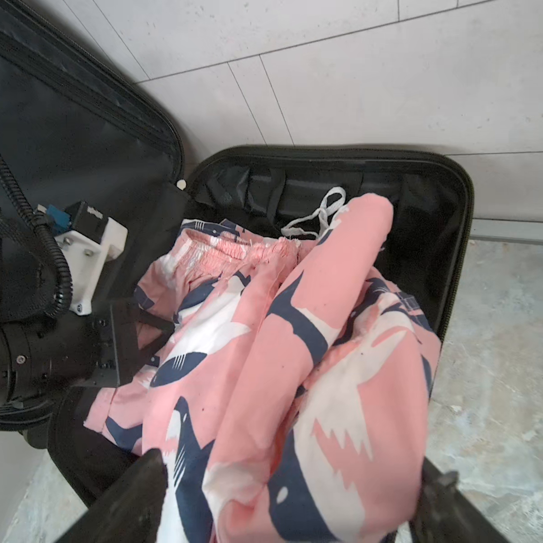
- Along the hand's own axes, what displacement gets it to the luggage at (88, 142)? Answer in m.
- Left: 0.214 m; up: 0.074 m; forward: 0.332 m
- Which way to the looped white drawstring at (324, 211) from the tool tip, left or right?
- Right
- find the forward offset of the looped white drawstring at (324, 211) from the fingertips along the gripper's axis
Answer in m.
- Around 0.258 m
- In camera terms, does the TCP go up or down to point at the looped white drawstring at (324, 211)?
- Up
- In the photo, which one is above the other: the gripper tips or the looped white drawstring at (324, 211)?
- The looped white drawstring at (324, 211)
